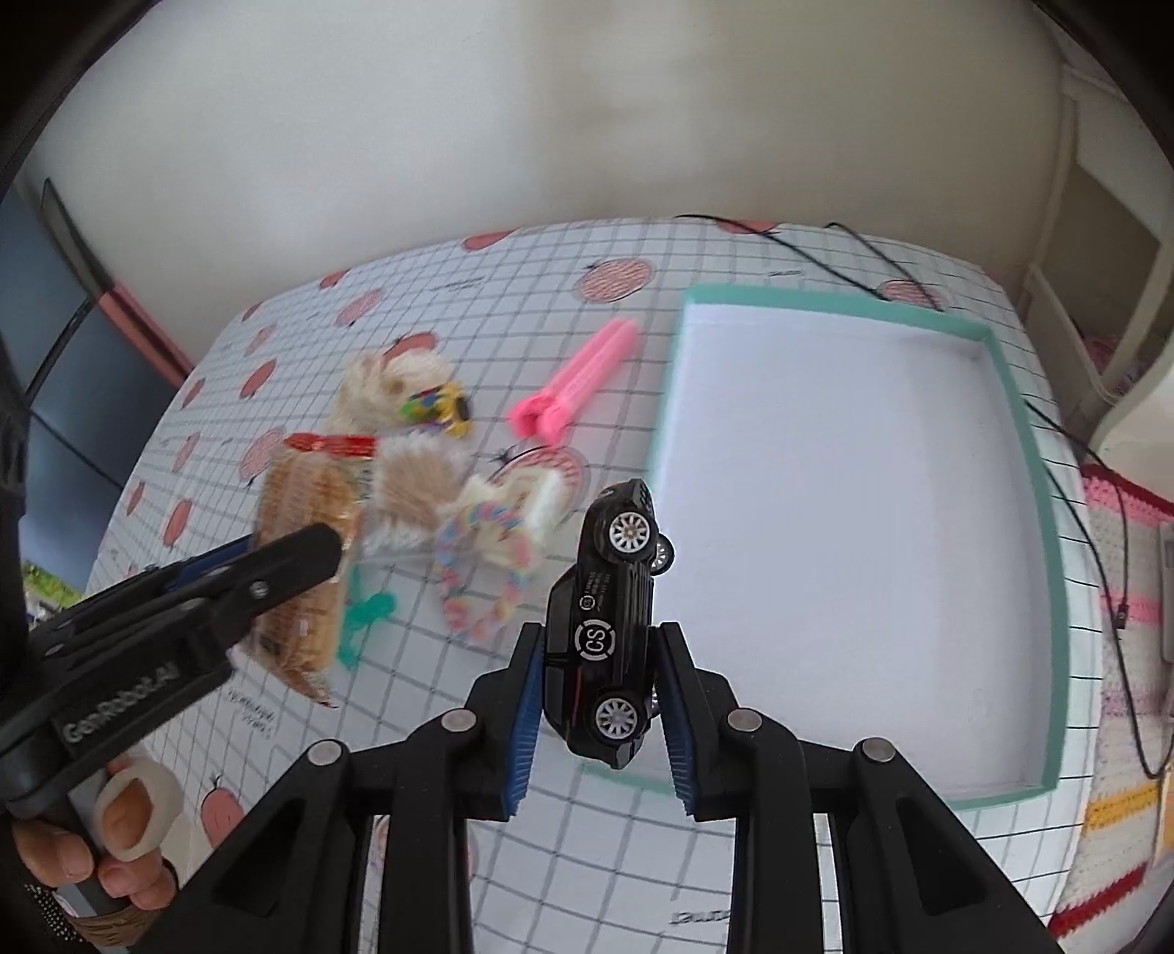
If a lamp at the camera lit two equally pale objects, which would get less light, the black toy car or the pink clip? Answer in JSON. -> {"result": "the pink clip"}
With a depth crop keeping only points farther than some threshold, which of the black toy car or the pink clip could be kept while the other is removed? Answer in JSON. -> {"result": "the pink clip"}
